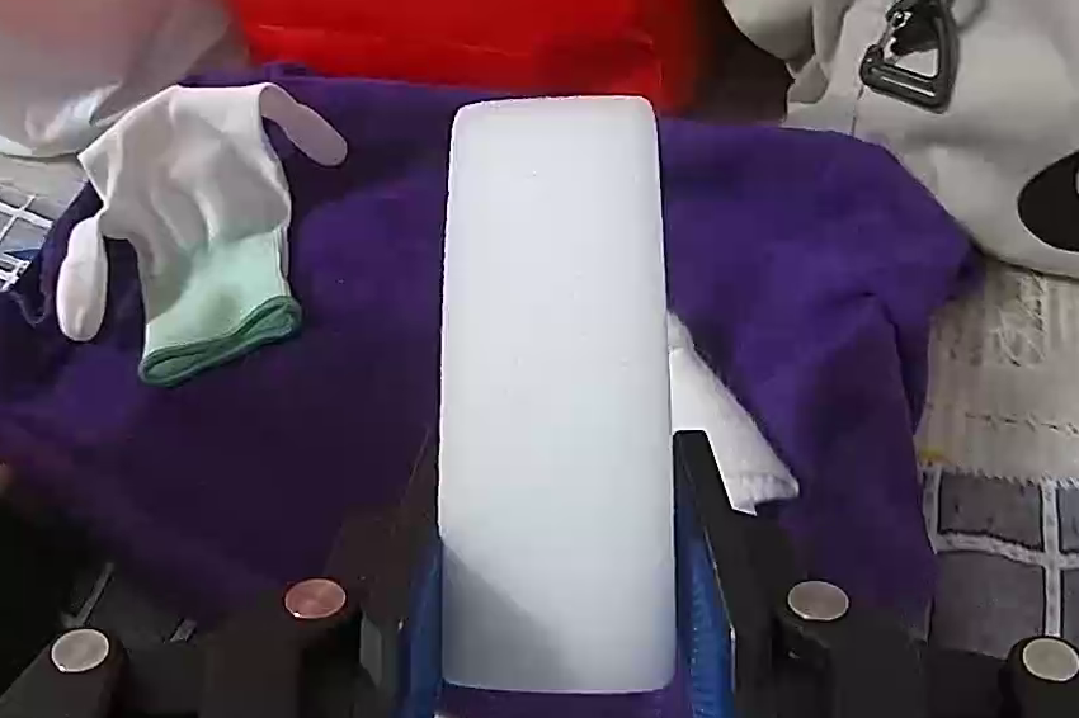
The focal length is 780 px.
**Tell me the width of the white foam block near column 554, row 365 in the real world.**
about 0.031 m

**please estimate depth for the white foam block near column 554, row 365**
about 0.104 m

